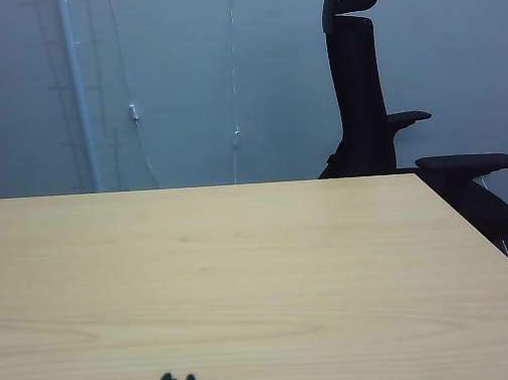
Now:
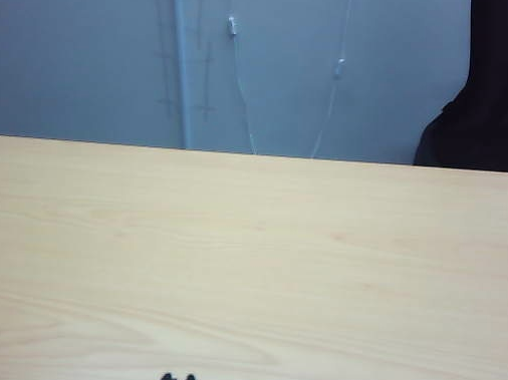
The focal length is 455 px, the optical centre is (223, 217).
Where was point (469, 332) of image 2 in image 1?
[282, 290]
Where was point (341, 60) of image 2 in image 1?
[237, 132]
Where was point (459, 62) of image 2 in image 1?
[338, 123]
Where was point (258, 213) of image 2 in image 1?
[111, 232]
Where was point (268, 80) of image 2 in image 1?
[174, 156]
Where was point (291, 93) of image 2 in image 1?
[198, 166]
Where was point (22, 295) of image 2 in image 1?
out of view
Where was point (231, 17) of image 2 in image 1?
[131, 104]
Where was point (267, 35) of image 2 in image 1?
[167, 117]
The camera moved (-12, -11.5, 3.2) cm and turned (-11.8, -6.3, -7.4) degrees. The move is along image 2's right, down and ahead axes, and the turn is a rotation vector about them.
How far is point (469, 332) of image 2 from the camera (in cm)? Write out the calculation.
In image 1: (282, 290)
Lens distortion: small
Corrected for the turn = (282, 290) rotated by (11.8, 6.3, 7.4) degrees = (329, 207)
Shift in x = 329 − 469 = -140 px
Pixels from centre = 329 − 223 = 106 px
Depth = (focal length × move right − pixels from centre × move ahead) ÷ shift = (455 × (-12) − 106 × 3.2) ÷ (-140) = (-5460 − 339.2) ÷ (-140) = -5799.2 ÷ (-140) = 41.4 cm
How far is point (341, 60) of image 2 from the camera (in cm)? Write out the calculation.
In image 1: (237, 132)
Lens distortion: small
Corrected for the turn = (237, 132) rotated by (11.8, 6.3, 7.4) degrees = (308, 34)
Shift in x = 308 − 341 = -33 px
Pixels from centre = 308 − 223 = 85 px
Depth = (focal length × move right − pixels from centre × move ahead) ÷ shift = (455 × (-12) − 85 × 3.2) ÷ (-33) = (-5460 − 272) ÷ (-33) = -5732 ÷ (-33) = 173.7 cm
